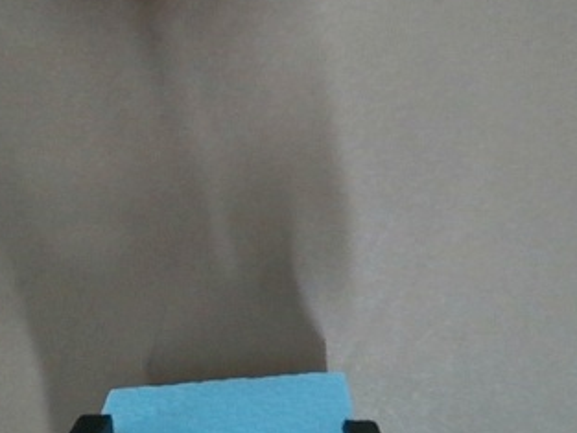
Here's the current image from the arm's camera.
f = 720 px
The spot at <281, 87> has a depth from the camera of 17.8 centimeters.
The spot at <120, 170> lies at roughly 17.8 centimeters from the camera.
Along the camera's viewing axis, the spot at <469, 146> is 18.6 centimeters out.
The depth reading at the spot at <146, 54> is 17.3 centimeters.
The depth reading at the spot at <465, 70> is 18.3 centimeters.
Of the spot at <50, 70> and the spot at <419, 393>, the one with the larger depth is the spot at <419, 393>.
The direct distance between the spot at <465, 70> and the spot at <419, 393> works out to 8.8 centimeters.
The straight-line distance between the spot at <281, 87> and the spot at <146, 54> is 3.4 centimeters.
